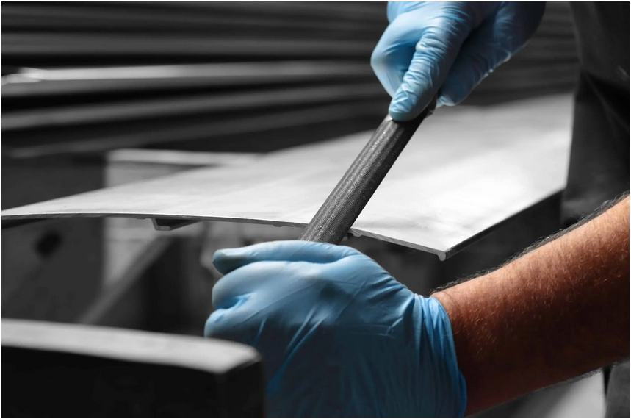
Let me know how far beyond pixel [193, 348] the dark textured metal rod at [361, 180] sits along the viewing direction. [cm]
21

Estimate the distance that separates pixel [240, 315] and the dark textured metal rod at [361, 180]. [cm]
15

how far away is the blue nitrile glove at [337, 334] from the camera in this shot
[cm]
44

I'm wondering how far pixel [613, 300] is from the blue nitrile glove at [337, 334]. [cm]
16

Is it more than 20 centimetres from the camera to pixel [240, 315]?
yep

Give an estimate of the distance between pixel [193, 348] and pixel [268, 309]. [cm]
10

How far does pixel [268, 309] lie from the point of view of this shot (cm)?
44

